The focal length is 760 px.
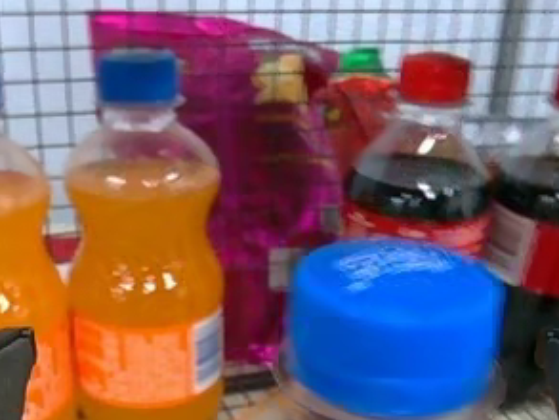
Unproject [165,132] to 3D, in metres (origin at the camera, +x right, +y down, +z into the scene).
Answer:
(-0.042, -0.028, 0.280)

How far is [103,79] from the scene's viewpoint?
0.264 m

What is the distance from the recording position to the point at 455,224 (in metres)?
0.307

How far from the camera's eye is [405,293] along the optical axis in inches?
3.95

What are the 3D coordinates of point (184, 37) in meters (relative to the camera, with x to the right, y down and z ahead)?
(-0.052, -0.091, 0.411)

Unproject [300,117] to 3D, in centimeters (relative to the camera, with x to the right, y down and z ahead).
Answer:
(1.0, -4.5, 38.2)

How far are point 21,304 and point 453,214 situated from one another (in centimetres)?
16.9

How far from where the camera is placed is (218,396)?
0.310 meters

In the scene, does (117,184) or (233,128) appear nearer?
(117,184)

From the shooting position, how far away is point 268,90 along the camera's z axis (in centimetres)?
38.3

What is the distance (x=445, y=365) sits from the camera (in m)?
0.098

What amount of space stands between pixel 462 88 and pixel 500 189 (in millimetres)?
50

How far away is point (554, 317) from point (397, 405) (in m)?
0.256

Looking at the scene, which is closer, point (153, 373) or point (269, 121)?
point (153, 373)

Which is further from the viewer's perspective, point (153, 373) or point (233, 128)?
point (233, 128)

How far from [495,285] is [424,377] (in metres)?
0.017

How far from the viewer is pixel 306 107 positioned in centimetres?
38.6

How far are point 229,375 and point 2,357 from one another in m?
0.276

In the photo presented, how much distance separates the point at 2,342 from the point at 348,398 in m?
0.045

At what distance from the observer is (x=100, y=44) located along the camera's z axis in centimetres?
40.8

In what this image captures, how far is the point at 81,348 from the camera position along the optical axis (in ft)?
0.922
